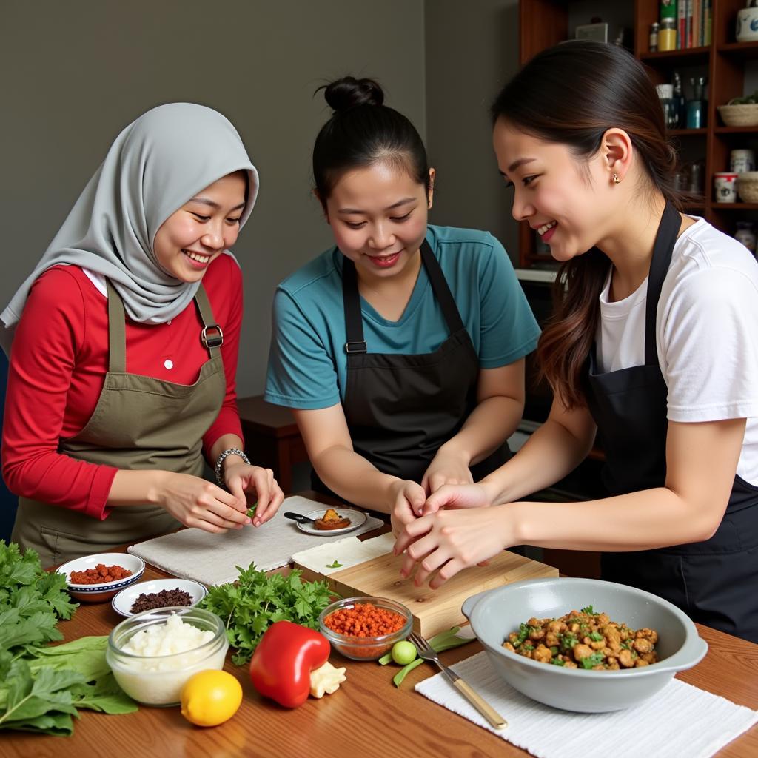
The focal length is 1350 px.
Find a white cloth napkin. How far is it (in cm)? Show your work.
Pixel: (235, 547)
Opposite edges: (129, 551), (379, 520)
Size in pixels = sqrt((379 - 129)**2 + (551 - 520)**2) = 252 px
Physical size ~ 39.8 cm
Depth = focal length * physical size / size in pixels = 1350 * 39.8 / 252 = 213.2 cm
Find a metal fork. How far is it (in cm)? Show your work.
Pixel: (459, 683)
Opposite edges: (411, 635), (504, 728)
Size in pixels = sqrt((504 - 411)**2 + (728 - 635)**2) = 132 px
Physical size ~ 16.0 cm
Depth = focal length * physical size / size in pixels = 1350 * 16.0 / 132 = 163.6 cm
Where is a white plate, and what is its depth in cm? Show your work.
Pixel: (155, 587)
Opposite edges: (111, 601), (201, 585)
Size in pixels = sqrt((201 - 111)**2 + (601 - 585)**2) = 91 px
Physical size ~ 13.1 cm
Depth = focal length * physical size / size in pixels = 1350 * 13.1 / 91 = 194.3 cm
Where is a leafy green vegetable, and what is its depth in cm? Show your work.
Pixel: (264, 605)
Opposite edges: (199, 607), (331, 591)
Size in pixels = sqrt((331 - 199)**2 + (607 - 591)**2) = 133 px
Physical size ~ 17.6 cm
Depth = focal length * physical size / size in pixels = 1350 * 17.6 / 133 = 178.6 cm
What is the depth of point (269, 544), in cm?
214.8
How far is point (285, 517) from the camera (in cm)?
228.3
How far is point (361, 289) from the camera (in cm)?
247.6
